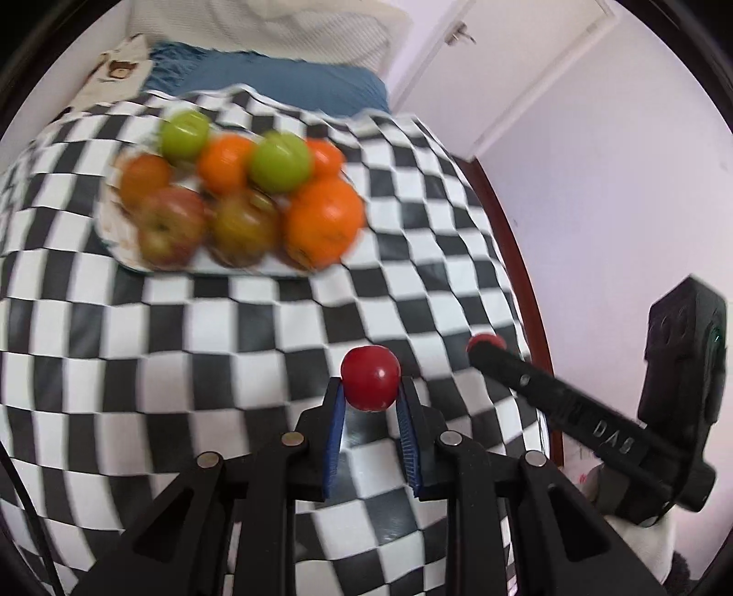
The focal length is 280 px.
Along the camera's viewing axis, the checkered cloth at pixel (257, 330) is 21.7 cm out.
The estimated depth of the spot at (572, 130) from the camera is 112.9 cm.
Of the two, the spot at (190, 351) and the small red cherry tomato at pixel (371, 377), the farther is the spot at (190, 351).
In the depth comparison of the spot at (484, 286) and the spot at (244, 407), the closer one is the spot at (244, 407).
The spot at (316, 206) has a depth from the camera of 21.7 cm.
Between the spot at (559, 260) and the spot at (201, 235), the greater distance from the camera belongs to the spot at (559, 260).
